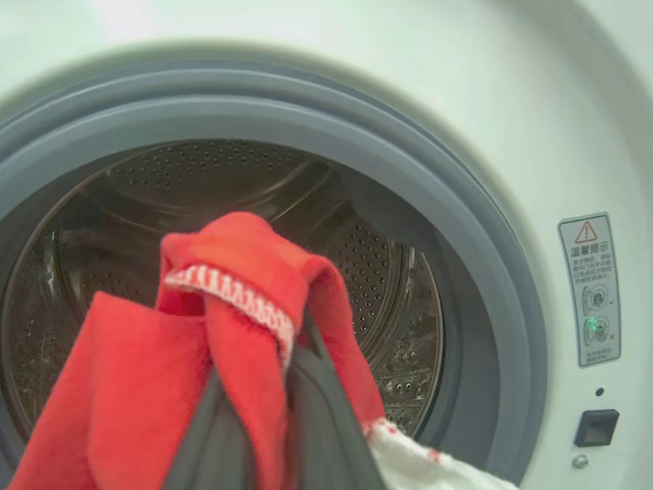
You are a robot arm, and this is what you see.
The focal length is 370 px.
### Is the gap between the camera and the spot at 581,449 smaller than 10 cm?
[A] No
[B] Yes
A

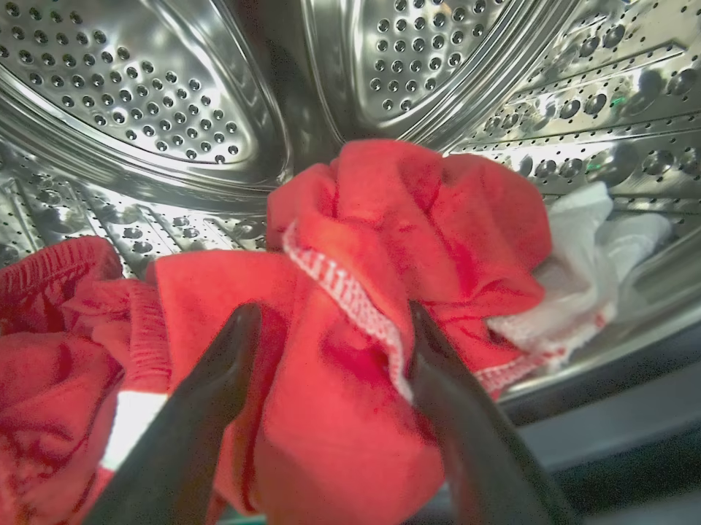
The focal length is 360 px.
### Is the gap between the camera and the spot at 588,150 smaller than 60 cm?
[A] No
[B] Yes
B

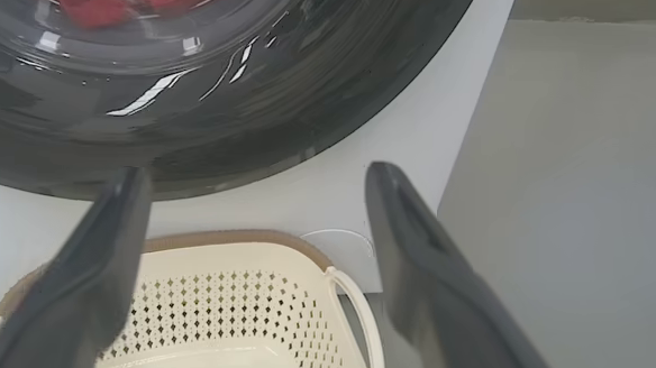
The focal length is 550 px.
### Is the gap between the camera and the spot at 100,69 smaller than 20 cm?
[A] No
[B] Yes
A

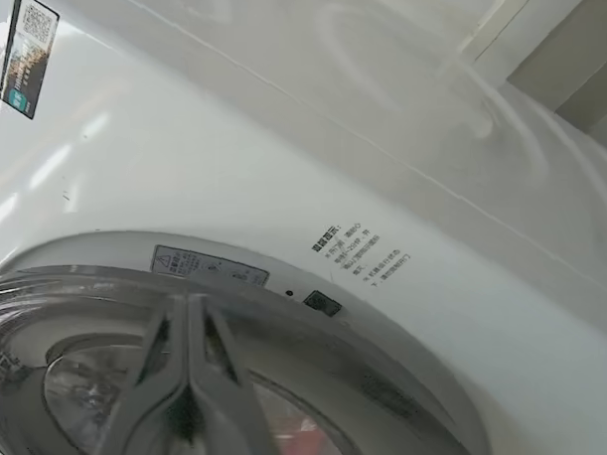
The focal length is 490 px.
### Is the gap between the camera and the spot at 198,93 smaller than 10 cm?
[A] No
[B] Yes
A

